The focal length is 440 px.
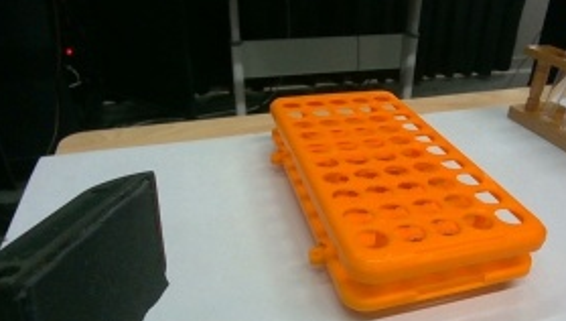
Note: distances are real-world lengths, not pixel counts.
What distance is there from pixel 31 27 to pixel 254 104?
40.48 inches

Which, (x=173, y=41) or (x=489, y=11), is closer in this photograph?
(x=173, y=41)

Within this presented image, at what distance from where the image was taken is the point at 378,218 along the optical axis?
0.841 feet

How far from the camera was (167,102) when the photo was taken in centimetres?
183.3

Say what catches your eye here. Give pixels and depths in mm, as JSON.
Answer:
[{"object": "orange rack", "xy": [404, 200], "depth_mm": 271}]

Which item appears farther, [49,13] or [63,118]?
[63,118]

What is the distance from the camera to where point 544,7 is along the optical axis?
2559mm

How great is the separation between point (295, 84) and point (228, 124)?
1.868 metres

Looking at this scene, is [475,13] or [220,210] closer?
[220,210]

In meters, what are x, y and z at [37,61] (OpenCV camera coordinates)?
(-0.691, -0.278, 1.349)

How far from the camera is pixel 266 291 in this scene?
0.898ft

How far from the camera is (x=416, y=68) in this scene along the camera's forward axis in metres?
2.479

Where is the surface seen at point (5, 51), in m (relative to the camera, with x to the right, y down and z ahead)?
(-0.749, -0.294, 1.303)

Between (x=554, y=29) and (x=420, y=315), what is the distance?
5.101 feet

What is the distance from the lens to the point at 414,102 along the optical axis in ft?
1.978

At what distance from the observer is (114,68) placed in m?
1.930

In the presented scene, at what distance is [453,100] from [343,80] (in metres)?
1.829

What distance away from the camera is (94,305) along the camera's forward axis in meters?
0.071
